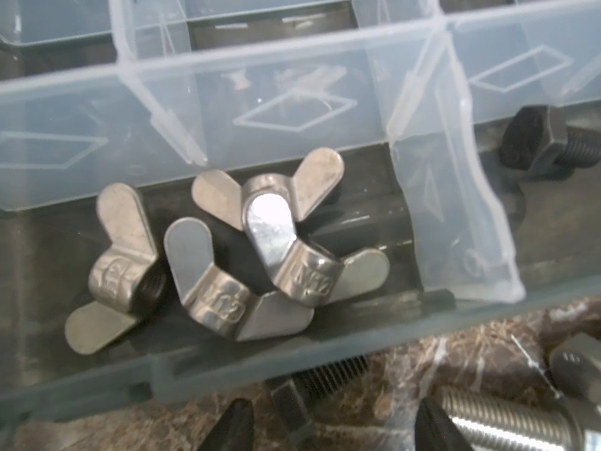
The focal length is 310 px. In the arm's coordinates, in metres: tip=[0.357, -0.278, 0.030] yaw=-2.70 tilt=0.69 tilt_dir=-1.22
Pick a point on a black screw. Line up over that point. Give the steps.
Black screw: pixel (547, 147)
Spot straight below the gripper: (329, 400)
Offset right in the image ≈ 0.075 m
Offset up in the image ≈ 0.081 m
Image right, in the arm's axes = (cos(yaw), sin(yaw)) = (cos(-2.70), sin(-2.70)) = (-0.904, -0.427)
Image up, in the arm's axes = (-sin(yaw), cos(yaw)) = (0.427, -0.904)
Move = offset right × image right + offset up × image up = 0.075 × (-0.904, -0.427) + 0.081 × (0.427, -0.904) = (-0.033, -0.105) m
Goal = tip + move = (0.357, -0.278) + (-0.033, -0.105) = (0.324, -0.383) m
Distance to move = √((-0.033)² + (-0.105)²) = 0.110 m
Lined up already (within 0.02 m)? 0.110 ≥ 0.02, so no
